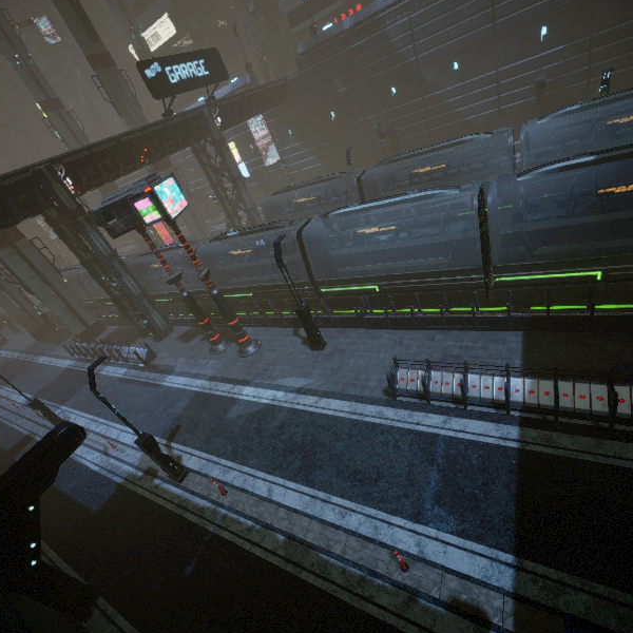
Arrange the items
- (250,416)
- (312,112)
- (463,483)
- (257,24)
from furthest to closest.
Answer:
(257,24) → (312,112) → (250,416) → (463,483)

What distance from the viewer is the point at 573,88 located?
26575 mm

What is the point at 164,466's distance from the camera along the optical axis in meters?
12.4

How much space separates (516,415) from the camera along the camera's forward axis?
10377 millimetres

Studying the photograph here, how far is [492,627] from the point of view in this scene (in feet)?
23.1

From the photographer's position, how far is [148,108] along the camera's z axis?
7154 centimetres

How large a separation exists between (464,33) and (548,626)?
1422 inches

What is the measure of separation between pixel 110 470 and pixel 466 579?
1459 cm

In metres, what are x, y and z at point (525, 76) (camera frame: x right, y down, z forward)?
(16.82, -19.29, 27.28)

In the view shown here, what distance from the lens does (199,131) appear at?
2625 cm

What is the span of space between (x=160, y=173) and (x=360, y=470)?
3461cm

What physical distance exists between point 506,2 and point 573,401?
30.8 metres

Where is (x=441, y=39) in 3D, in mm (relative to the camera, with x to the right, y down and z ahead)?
(10335, -22906, 27983)

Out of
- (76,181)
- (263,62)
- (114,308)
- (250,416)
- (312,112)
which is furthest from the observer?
(263,62)

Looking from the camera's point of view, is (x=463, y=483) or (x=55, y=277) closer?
(x=463, y=483)

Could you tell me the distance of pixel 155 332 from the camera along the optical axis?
76.9 feet

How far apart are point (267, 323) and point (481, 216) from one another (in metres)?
12.2

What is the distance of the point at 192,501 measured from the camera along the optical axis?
12106 millimetres

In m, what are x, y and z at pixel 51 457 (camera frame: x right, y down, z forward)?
(-7.41, 3.93, 9.34)

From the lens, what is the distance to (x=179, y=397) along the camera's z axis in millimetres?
17534

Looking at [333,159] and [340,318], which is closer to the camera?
[340,318]

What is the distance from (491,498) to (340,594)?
453cm

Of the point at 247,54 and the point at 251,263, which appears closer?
the point at 251,263
